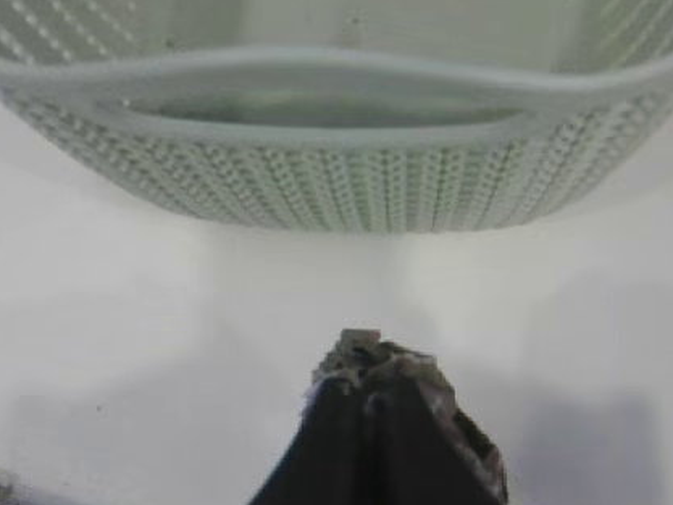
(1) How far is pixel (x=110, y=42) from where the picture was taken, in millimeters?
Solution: 214 millimeters.
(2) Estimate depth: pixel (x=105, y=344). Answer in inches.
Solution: 8.0 inches.
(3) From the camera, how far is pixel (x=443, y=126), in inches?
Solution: 5.2 inches.
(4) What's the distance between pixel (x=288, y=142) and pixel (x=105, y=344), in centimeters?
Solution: 9.6 centimeters.
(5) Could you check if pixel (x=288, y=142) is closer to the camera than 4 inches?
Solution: No.
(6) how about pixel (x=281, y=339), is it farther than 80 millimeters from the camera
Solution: Yes.
